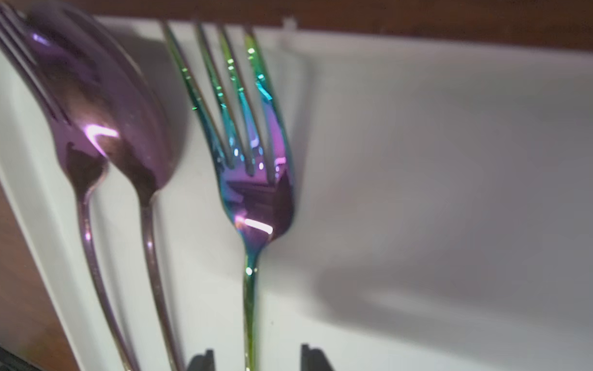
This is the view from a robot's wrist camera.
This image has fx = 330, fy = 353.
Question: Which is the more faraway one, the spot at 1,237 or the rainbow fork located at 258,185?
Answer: spot at 1,237

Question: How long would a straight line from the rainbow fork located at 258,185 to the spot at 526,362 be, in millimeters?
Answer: 77

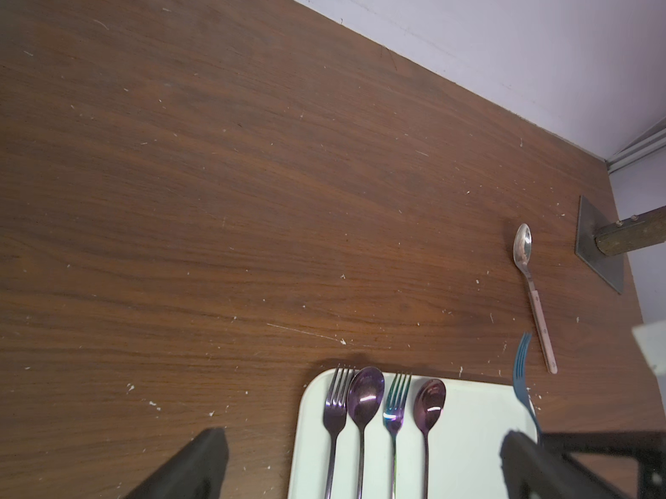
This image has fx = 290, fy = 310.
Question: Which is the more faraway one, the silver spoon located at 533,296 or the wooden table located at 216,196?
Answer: silver spoon

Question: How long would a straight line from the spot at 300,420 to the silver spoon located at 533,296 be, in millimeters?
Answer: 402

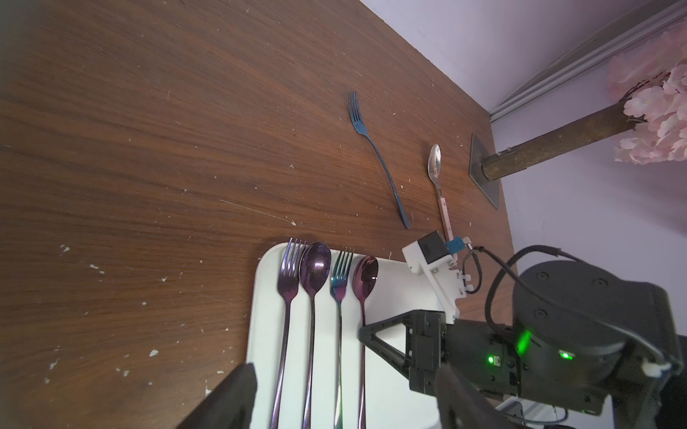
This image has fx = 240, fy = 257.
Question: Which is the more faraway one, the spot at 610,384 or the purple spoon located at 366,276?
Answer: purple spoon located at 366,276

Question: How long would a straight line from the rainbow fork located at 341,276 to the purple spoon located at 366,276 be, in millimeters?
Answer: 35

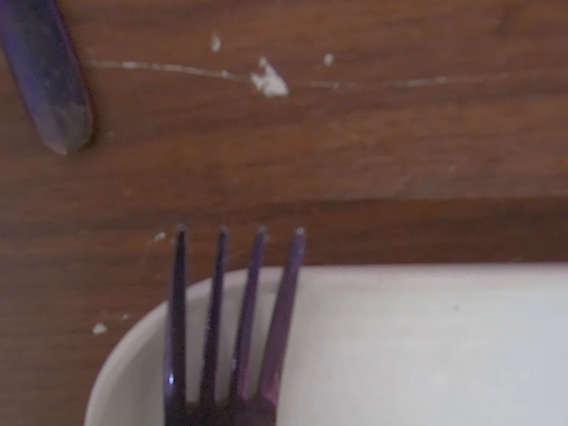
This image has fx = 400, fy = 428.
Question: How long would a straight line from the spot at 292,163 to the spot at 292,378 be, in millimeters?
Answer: 40

